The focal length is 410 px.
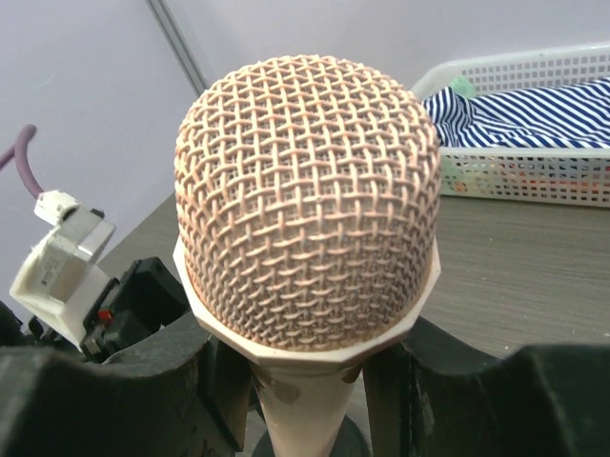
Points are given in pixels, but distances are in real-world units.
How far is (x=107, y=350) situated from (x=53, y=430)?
22.1 cm

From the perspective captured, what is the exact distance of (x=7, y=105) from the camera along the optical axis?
725 millimetres

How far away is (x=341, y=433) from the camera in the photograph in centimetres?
37.4

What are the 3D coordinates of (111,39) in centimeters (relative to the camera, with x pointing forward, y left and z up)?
(85.4, 39.5, 38.8)

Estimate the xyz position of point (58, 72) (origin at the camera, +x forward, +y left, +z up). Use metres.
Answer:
(0.784, 0.462, 0.293)

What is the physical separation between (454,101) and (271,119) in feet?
1.921

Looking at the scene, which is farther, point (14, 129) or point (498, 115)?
point (14, 129)

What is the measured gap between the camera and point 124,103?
2.922 feet

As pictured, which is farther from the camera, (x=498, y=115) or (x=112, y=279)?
(x=498, y=115)

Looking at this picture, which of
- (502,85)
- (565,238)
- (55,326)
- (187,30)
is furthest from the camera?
(187,30)

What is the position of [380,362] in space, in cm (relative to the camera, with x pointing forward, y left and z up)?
(9.0, -1.7, -2.9)

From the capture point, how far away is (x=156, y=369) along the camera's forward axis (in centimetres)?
6.3

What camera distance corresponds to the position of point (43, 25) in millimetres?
755

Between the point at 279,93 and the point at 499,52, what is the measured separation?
69.9 centimetres

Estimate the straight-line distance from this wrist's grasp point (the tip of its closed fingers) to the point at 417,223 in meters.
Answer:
0.091

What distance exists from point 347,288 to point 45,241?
22.1 cm

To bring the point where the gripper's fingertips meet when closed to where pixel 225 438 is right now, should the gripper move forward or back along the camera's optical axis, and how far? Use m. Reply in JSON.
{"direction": "back", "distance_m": 0.063}

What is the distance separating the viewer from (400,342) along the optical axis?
0.277ft

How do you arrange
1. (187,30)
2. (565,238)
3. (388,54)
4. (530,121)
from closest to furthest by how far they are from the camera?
(565,238) < (530,121) < (388,54) < (187,30)

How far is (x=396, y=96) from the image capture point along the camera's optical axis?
0.067 meters

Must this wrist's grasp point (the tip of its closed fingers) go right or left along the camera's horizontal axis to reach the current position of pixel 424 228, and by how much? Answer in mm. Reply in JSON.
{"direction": "right", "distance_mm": 18}

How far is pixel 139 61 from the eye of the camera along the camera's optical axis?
2.972 ft

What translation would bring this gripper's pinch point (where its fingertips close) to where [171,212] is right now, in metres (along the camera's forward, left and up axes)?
(0.700, 0.274, 0.052)

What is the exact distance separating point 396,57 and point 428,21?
0.273ft

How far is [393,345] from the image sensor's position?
84 millimetres

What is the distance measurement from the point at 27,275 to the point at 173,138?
0.818 metres

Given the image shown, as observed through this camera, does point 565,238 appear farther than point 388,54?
No
